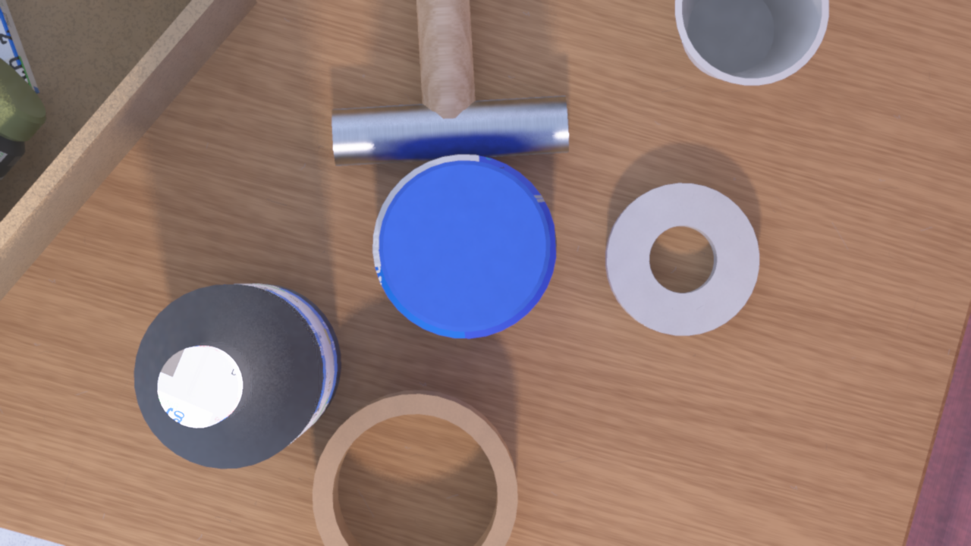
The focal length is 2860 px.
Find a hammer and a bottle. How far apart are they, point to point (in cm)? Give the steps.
Hammer: at (448, 107), depth: about 133.6 cm
Bottle: at (236, 372), depth: about 106.2 cm
Gap across the image: about 13.7 cm
Depth gap = 133.6 - 106.2 = 27.4 cm
Total distance = sqrt(gap across the image^2 + depth gap^2) = sqrt(13.7^2 + 27.4^2) = 30.6 cm
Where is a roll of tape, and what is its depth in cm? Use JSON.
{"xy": [410, 405], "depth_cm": 131.3}
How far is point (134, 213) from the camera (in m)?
1.362
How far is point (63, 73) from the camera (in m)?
1.359
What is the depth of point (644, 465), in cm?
136.1
